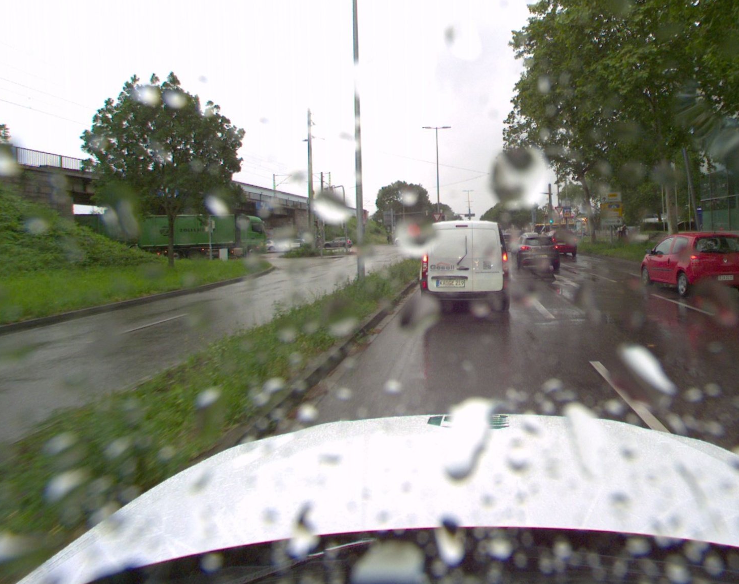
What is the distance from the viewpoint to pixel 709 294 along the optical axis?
9589 mm

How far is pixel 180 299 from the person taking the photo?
727 inches

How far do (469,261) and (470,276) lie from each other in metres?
0.27

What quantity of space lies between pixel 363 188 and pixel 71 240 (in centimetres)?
2065

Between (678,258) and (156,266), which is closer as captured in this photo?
(678,258)

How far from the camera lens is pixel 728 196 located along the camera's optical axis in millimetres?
30414

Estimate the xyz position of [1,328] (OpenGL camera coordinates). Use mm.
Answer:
(-7247, -627, -11768)

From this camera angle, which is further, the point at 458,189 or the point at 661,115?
the point at 661,115

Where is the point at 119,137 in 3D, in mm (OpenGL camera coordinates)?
(-10680, 6841, -23401)

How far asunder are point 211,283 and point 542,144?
25062 mm

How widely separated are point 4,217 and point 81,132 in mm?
5224

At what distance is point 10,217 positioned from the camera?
25.1m

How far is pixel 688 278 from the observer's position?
1003 centimetres

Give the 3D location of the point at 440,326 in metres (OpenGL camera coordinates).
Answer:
(1.35, -0.62, -9.03)

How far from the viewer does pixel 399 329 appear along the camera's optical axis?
28.1 ft

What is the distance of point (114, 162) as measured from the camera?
22.9 metres

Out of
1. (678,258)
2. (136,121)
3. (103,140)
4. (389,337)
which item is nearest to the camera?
(389,337)

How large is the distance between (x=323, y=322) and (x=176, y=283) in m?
12.6

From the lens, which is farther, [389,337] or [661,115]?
[661,115]

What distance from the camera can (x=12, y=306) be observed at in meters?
12.9

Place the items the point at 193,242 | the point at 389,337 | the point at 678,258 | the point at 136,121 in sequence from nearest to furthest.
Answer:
the point at 389,337
the point at 678,258
the point at 136,121
the point at 193,242

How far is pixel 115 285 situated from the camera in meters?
16.5

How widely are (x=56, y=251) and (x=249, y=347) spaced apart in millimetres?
21667
